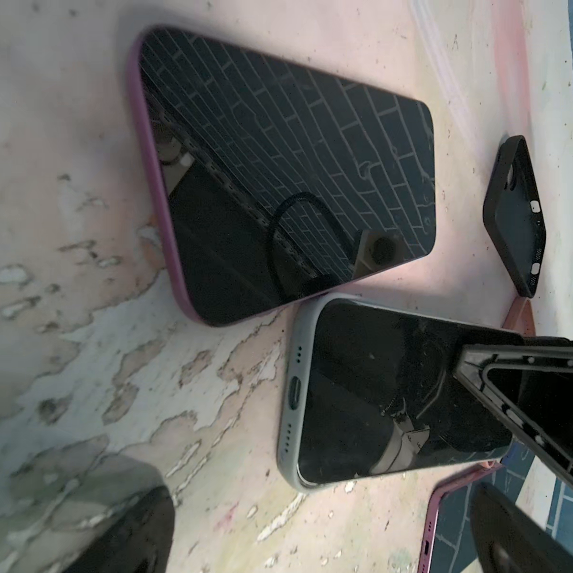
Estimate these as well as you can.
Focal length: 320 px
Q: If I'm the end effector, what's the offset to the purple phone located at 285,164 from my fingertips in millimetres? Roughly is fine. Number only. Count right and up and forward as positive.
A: -10, 81, 54
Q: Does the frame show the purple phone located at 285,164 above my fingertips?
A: yes
